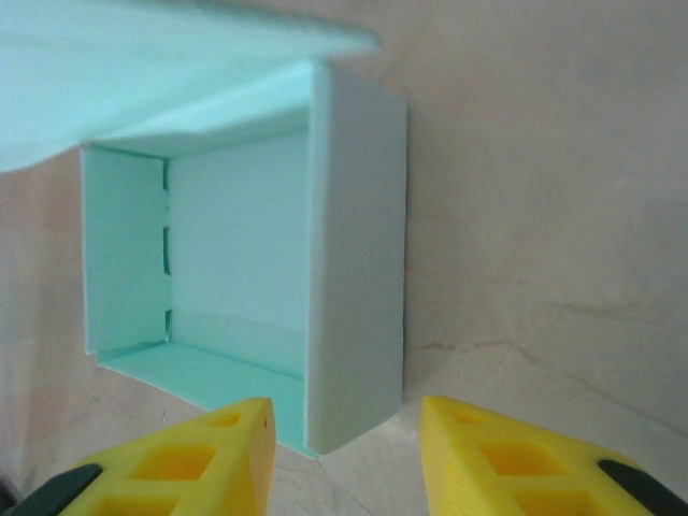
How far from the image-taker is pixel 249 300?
0.610 ft

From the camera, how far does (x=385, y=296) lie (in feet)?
0.422

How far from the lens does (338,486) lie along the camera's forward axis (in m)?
0.161

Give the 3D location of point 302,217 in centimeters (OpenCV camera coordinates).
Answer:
(-1.4, -1.6, 16.4)

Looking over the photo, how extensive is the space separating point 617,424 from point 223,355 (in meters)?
0.157

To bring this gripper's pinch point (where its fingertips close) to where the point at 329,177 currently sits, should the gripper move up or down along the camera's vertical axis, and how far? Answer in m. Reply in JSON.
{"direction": "up", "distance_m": 0.056}

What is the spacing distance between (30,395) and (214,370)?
322 mm

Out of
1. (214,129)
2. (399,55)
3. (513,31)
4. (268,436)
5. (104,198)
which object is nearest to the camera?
(268,436)

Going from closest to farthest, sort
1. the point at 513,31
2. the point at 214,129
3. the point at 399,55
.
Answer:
the point at 513,31
the point at 399,55
the point at 214,129

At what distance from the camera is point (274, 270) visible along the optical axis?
0.576ft

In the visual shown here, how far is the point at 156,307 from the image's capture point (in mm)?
218

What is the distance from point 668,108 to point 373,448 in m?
0.132

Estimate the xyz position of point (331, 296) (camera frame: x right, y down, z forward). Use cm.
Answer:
(-0.2, 0.9, 10.9)

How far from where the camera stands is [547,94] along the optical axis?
111 millimetres

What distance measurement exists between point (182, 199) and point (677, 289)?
0.202m

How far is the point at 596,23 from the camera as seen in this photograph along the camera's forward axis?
10.3 cm

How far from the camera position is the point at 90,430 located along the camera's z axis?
12.11 inches

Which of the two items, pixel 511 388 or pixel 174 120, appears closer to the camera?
pixel 511 388

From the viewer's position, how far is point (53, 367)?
35.1 cm

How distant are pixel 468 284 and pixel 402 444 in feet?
0.197

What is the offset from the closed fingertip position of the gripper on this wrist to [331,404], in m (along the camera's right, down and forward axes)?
(-0.003, 0.003, 0.017)

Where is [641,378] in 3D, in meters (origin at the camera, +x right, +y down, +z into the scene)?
(0.073, 0.029, 0.100)

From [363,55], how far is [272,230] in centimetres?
7.5

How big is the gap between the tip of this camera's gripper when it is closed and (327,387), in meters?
0.016

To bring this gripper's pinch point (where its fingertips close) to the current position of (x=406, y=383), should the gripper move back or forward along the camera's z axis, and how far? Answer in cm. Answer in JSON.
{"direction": "forward", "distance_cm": 4.8}

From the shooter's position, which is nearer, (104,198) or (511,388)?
(511,388)

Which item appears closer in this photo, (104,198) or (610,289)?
(610,289)
